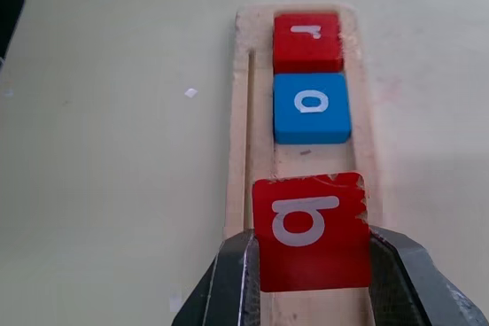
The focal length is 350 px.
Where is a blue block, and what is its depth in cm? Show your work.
Pixel: (312, 114)
Endpoints: (274, 108), (348, 108)
Size in the image = 348 - 274 = 74 px
Real size ≈ 3.2 cm
Distance from the camera = focal length * real size / size in the image = 350 * 3.2 / 74 = 15.1 cm
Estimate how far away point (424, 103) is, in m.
0.162
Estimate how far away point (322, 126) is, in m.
0.144
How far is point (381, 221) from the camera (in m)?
0.137
